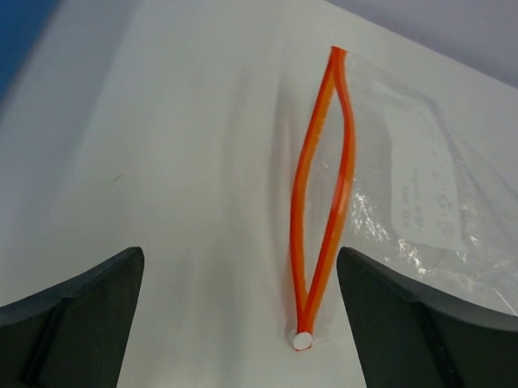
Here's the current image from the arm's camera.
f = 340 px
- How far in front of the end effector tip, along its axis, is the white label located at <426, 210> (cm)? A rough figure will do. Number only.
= 16
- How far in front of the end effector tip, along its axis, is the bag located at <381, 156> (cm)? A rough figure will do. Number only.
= 21
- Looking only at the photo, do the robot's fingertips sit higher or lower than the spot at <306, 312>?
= higher
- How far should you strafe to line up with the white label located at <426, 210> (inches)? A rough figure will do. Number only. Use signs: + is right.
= +8
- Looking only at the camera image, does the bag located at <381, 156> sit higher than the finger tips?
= yes
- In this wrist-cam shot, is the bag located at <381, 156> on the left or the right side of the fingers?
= right
